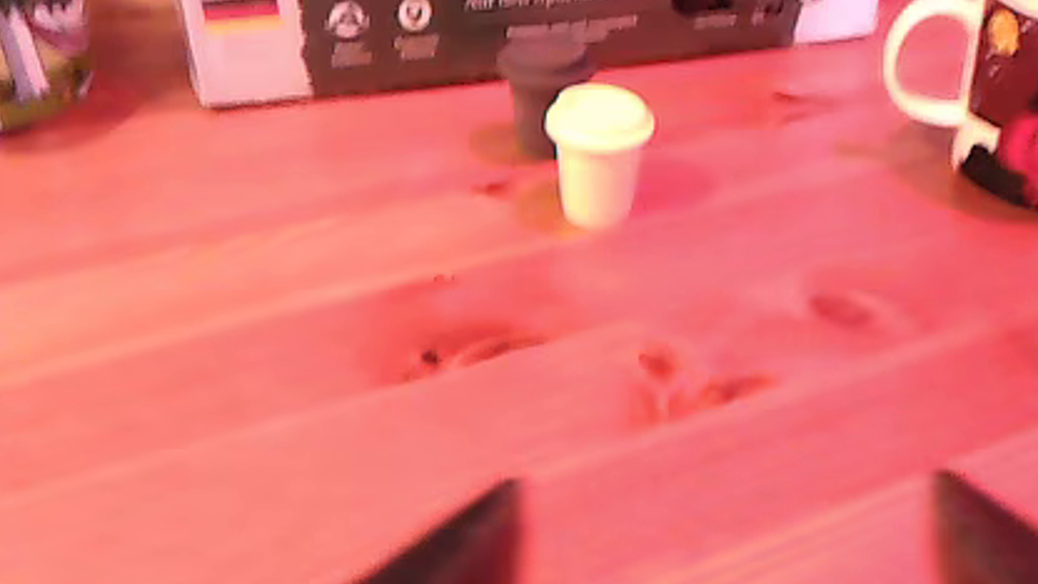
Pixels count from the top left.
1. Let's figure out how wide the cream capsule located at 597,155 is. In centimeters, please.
2.9 cm
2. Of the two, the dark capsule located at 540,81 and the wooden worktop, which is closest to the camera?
the wooden worktop
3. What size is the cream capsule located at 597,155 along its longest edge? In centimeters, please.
5.1 cm
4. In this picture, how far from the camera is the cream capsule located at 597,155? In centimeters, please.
37.6 cm
